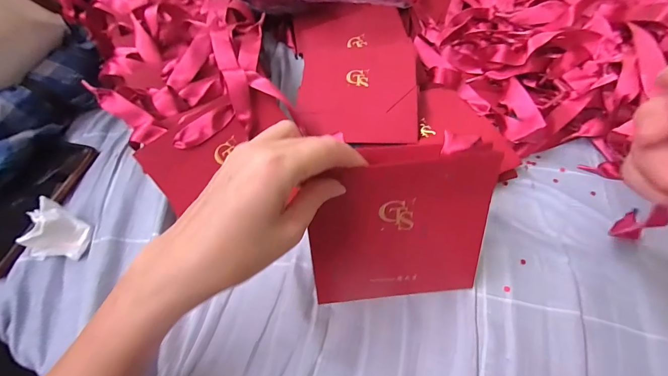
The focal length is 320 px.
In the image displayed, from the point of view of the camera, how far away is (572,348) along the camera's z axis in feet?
0.848

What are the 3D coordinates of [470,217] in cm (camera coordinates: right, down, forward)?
(10.6, 2.3, 24.7)

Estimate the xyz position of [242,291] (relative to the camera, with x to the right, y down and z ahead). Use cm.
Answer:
(-8.6, 9.6, 29.8)

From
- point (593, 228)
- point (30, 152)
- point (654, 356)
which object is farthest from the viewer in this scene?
point (30, 152)

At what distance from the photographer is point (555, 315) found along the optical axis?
27.3cm

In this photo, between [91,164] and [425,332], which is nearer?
[425,332]

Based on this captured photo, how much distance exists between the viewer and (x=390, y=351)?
0.866 feet

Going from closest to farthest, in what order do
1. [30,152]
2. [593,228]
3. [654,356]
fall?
[654,356] → [593,228] → [30,152]

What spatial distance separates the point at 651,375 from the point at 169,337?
1.289 feet

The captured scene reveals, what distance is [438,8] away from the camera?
0.468 metres

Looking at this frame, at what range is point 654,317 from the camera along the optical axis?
0.266 metres

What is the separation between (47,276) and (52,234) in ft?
0.136

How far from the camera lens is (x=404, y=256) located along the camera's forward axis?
271 millimetres

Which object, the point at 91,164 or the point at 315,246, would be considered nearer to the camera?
the point at 315,246

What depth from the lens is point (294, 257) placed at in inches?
12.06

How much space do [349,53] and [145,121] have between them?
0.269 metres

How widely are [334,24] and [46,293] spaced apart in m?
0.460

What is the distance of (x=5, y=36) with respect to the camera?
363 mm

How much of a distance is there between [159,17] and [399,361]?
446 mm

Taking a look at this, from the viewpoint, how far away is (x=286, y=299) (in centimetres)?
28.7

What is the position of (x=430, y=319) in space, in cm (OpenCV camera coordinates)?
(8.4, 11.4, 27.6)

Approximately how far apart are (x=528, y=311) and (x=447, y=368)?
3.50 inches
